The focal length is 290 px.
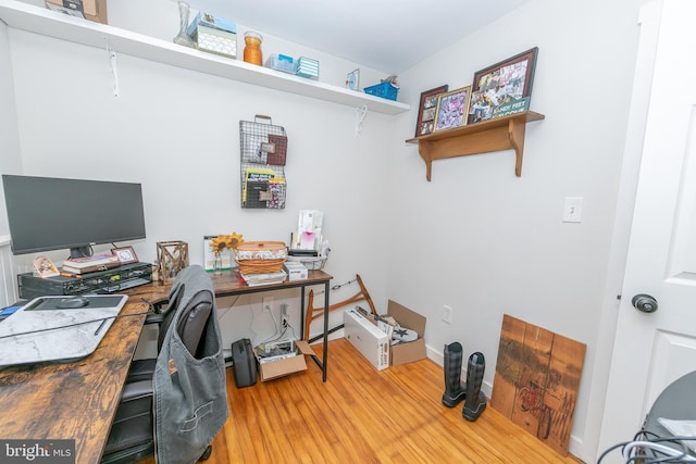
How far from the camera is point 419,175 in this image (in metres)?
2.42

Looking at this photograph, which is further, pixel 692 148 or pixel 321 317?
pixel 321 317

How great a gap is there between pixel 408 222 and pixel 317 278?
3.40ft

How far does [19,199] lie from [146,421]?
3.65 feet

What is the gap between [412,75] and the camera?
2.45 metres

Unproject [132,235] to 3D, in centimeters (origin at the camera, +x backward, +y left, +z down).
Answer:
(-163, 123, 2)

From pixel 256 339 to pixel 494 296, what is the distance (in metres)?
1.79

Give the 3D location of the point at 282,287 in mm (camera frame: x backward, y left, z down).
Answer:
(-1836, 423, 357)

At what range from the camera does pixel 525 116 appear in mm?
1550

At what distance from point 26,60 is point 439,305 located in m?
2.90

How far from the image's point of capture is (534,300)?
5.47 feet

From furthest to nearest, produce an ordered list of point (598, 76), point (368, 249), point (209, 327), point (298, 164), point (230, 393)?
1. point (368, 249)
2. point (298, 164)
3. point (230, 393)
4. point (598, 76)
5. point (209, 327)

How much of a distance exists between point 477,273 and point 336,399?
1.27 metres

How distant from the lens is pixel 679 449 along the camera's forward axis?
19.1 inches

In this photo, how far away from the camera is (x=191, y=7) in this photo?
1.79 metres

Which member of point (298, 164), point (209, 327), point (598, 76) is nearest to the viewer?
point (209, 327)

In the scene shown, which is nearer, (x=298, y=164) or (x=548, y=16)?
(x=548, y=16)

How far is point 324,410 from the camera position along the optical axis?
5.79ft

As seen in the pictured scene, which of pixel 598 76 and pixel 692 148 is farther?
pixel 598 76

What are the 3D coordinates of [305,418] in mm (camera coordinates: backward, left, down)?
(-1690, 255, 1108)

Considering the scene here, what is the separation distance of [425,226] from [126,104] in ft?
7.22

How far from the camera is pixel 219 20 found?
165cm

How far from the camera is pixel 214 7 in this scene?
178 cm
